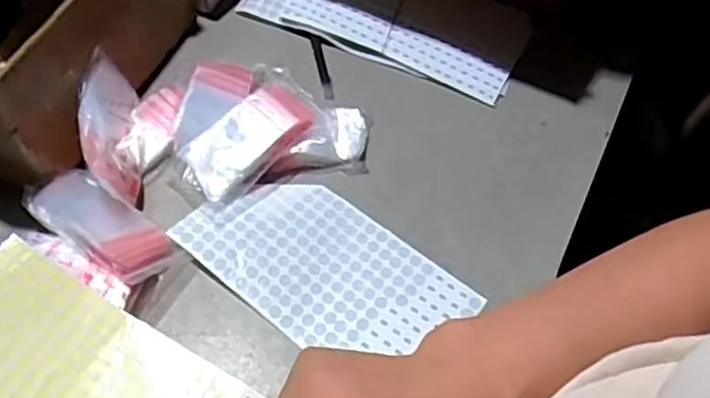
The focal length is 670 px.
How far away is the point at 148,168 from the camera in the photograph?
58.5 cm

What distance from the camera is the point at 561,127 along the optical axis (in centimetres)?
64.3

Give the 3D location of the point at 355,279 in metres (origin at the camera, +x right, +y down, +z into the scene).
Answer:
(0.000, 0.065, 0.542)

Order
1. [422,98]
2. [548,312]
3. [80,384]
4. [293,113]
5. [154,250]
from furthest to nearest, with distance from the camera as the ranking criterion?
[422,98], [293,113], [154,250], [80,384], [548,312]

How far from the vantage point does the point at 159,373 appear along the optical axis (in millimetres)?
481

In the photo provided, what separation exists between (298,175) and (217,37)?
0.608 feet

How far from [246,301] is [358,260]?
3.78 inches

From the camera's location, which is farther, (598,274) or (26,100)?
(26,100)

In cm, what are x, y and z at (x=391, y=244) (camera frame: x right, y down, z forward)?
(3.0, 3.8, 55.9)

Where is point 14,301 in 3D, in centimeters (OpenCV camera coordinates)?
(-23.9, 7.2, 46.9)

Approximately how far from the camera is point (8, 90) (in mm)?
473

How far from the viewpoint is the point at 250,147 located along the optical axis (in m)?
0.558

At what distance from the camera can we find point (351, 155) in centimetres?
60.2

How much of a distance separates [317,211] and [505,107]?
0.721 ft

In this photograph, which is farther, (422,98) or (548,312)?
(422,98)

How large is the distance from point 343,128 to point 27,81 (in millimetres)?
260

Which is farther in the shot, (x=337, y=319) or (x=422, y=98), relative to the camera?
(x=422, y=98)

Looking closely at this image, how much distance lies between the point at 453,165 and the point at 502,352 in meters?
0.302

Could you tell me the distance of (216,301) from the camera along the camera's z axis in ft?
1.720

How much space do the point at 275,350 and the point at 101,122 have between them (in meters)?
0.226

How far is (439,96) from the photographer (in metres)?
0.654

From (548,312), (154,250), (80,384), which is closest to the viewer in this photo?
(548,312)

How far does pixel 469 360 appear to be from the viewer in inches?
12.76
